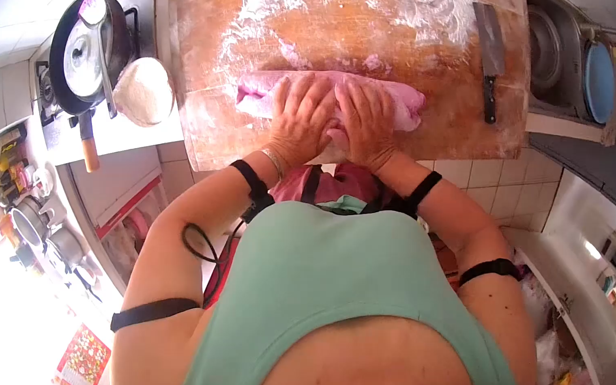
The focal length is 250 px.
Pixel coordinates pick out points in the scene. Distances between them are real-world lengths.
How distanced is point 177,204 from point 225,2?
0.40 metres

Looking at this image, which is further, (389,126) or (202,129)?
(202,129)

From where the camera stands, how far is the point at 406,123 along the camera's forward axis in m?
0.42

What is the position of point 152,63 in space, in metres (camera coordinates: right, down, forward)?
(-0.339, -0.275, 0.408)

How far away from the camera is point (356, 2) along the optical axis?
367 millimetres

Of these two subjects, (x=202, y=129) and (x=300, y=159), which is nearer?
(x=300, y=159)

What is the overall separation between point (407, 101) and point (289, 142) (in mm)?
227

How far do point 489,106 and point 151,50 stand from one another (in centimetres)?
82.0

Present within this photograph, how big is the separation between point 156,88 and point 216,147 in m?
0.21

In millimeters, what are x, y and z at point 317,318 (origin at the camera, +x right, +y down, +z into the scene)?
(7, 98, 176)

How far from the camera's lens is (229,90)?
0.46m

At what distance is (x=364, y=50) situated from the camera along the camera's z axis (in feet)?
1.37

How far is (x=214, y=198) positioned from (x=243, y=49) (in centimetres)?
30.2

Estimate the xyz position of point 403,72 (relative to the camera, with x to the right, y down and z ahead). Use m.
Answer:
(0.190, -0.239, 0.430)

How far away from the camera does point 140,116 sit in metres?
0.46

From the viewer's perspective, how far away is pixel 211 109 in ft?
1.58

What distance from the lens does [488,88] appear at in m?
0.41

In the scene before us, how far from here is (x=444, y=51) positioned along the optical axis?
399 mm

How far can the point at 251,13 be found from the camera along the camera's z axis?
385 mm

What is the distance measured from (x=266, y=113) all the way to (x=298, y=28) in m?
0.18
